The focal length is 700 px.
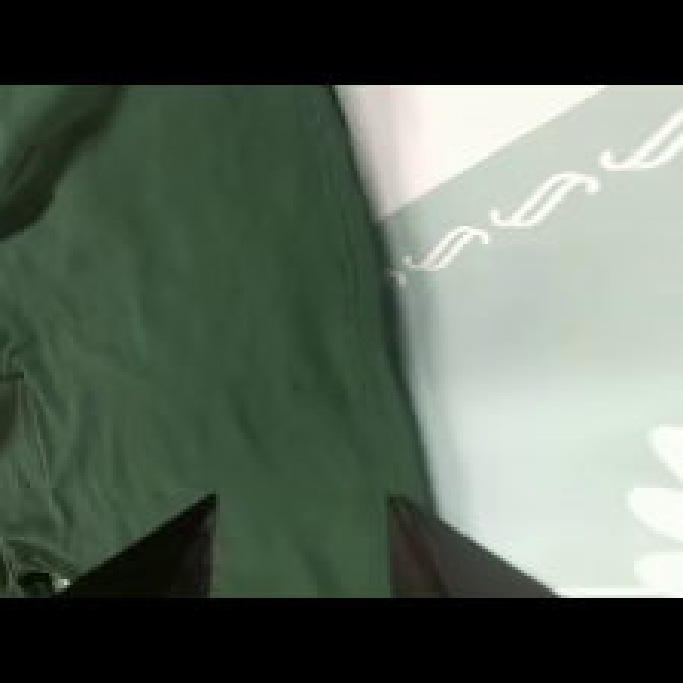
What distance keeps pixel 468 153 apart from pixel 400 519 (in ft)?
0.367

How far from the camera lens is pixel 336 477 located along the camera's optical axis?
0.290 metres

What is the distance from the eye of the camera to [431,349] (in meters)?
0.241

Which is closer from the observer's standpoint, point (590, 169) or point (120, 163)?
point (590, 169)

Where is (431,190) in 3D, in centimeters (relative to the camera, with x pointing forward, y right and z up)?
(22.4, 4.3, 6.0)

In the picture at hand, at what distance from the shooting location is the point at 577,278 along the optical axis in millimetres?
198

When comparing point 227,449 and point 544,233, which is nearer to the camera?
point 544,233

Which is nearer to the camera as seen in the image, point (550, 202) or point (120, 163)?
point (550, 202)

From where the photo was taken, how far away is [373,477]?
10.92 inches

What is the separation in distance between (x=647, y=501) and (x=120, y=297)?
9.95 inches

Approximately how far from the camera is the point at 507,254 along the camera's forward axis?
0.693ft

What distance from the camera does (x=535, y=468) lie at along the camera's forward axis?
0.225 metres

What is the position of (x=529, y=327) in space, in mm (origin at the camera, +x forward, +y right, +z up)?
(213, 71, 16)

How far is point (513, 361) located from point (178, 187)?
16.5 centimetres

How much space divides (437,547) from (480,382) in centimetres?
8.8

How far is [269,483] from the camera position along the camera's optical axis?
31.3 centimetres

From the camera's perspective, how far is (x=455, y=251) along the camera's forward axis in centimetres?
22.3

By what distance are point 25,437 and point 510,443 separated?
0.324 metres

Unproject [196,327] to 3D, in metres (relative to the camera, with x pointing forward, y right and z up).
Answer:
(0.318, -0.045, 0.024)

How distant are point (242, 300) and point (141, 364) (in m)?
0.084

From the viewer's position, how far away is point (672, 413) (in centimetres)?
19.0
